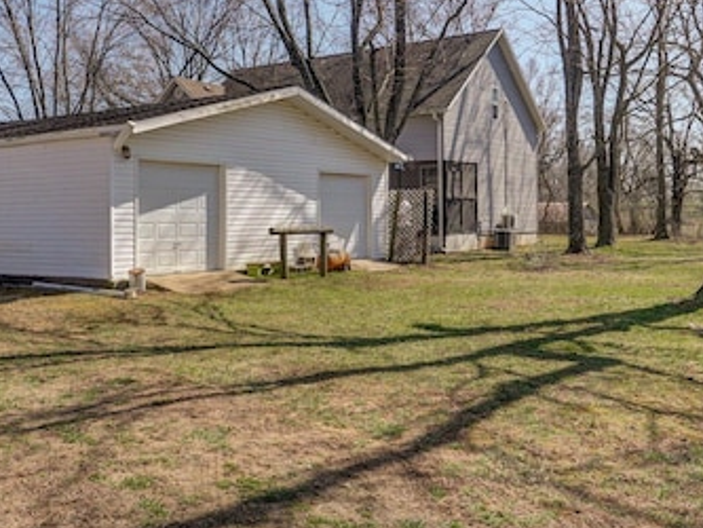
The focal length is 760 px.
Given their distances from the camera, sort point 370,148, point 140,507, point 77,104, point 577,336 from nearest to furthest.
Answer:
point 140,507, point 577,336, point 370,148, point 77,104

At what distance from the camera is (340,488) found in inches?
157

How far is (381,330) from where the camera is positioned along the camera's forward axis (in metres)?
8.73

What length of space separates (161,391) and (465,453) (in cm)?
243

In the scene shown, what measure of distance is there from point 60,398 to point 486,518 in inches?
131

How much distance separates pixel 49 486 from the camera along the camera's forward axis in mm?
3806

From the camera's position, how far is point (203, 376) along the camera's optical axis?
20.8ft

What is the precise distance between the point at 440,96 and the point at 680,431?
17.3 metres

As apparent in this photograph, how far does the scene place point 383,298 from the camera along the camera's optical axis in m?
11.5

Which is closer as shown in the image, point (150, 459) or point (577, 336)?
point (150, 459)

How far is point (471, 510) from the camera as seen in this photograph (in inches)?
149

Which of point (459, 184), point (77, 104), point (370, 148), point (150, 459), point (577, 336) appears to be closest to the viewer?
point (150, 459)

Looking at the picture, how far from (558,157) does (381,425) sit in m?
39.7

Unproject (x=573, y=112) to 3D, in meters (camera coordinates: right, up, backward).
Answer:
(5.65, 3.94, -20.37)

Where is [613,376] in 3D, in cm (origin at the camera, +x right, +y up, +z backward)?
(210, -91, -663)

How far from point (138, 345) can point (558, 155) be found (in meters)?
37.7

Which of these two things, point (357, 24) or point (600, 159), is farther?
point (600, 159)

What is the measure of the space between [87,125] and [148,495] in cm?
1022

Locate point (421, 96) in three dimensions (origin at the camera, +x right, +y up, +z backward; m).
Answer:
(1.83, 4.55, -20.71)

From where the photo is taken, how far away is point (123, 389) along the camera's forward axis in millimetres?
5841

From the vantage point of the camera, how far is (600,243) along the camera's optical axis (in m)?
23.8

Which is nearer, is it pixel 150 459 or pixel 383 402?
pixel 150 459

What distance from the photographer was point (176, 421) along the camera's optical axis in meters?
5.04
